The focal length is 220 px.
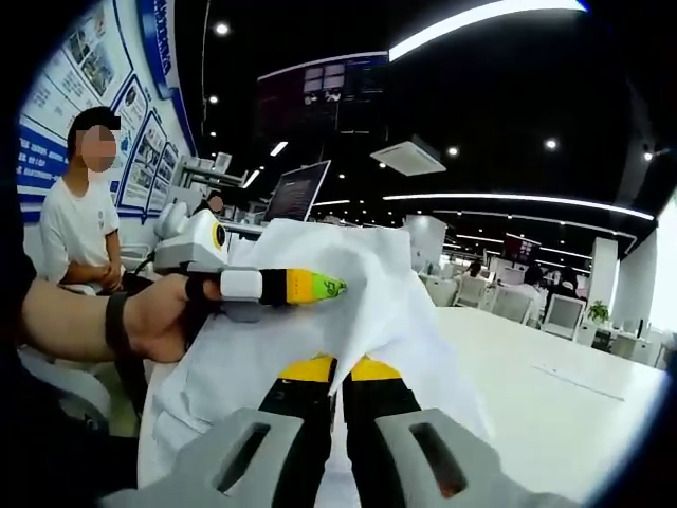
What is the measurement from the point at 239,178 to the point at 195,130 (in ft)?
4.89

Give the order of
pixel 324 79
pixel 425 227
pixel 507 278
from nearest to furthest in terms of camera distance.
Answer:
pixel 324 79, pixel 507 278, pixel 425 227

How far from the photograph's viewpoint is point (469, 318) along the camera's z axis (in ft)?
2.31

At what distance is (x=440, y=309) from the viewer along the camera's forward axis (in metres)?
0.76

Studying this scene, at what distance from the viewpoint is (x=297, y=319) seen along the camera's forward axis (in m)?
0.18

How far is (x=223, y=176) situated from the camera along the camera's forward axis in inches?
153.31

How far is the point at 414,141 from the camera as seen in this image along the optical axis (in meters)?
2.67

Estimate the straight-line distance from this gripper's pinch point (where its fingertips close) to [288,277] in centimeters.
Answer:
8.0

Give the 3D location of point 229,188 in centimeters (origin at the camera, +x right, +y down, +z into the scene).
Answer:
(-244.8, -151.5, 436.8)

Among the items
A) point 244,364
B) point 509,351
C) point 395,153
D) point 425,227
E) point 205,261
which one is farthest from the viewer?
point 425,227

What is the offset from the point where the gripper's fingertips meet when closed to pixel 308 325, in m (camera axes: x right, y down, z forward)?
(-0.037, 0.001, 0.050)

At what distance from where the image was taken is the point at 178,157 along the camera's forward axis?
9.890 feet

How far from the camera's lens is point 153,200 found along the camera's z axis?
95.91 inches

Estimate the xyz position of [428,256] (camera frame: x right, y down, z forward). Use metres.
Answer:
(2.272, -0.006, 5.309)

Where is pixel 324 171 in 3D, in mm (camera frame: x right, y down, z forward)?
(-44, -256, 636)

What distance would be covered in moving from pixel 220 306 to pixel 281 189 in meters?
0.73

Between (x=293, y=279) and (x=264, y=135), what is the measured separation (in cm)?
86.6

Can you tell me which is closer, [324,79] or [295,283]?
[295,283]

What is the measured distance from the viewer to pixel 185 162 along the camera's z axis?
3.54 m

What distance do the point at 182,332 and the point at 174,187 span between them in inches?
174.62

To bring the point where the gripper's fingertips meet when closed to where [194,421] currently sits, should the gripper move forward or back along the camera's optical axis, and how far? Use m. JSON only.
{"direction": "back", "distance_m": 0.035}

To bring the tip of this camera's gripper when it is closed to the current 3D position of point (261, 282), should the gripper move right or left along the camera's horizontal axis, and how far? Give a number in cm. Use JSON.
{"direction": "left", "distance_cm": 7.2}

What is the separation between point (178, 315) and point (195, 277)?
0.139ft

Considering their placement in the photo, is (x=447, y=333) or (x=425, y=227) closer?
(x=447, y=333)

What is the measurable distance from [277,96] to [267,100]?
0.06 meters

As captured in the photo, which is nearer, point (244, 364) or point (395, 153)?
point (244, 364)

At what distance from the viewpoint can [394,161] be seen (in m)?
3.37
